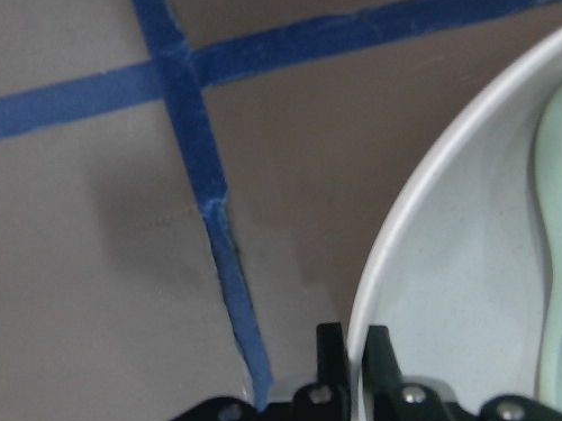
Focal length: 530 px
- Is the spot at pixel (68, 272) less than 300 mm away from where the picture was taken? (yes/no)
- yes
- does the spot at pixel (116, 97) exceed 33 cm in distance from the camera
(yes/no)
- no
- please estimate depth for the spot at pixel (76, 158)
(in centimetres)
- 15 cm
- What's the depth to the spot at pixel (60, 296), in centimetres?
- 16 cm
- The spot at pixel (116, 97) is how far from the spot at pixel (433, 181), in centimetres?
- 9 cm
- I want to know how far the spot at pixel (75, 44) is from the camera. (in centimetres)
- 14 cm
